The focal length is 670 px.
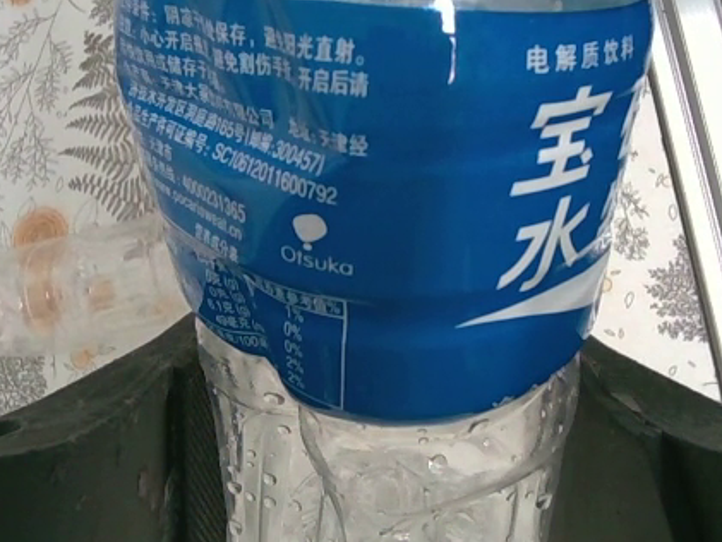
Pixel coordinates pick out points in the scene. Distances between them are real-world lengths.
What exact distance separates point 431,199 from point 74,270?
1.303 ft

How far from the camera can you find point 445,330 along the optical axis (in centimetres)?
6.6

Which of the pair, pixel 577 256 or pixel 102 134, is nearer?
pixel 577 256

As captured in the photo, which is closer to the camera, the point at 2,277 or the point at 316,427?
the point at 316,427

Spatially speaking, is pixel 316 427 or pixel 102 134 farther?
pixel 102 134

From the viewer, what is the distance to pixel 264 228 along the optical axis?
66mm

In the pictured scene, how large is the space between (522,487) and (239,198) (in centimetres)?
5.1

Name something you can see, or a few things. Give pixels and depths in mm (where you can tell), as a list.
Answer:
- plain clear bottle (38, 297)
- blue-label bottle (385, 151): 57 mm

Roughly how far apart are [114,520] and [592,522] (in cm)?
6.2

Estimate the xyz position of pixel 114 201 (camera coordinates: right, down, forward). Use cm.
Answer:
(-15.1, -4.3, 41.2)

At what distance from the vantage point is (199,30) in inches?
2.37

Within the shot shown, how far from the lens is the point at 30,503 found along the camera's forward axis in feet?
0.206

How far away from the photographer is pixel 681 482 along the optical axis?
0.063m

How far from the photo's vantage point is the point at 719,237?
1.104ft

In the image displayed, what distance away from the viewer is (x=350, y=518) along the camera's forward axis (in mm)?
85

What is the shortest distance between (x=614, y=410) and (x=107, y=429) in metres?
0.061

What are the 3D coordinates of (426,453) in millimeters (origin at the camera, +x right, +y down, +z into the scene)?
(7, 20, 76)

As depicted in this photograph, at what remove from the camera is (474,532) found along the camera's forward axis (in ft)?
0.285
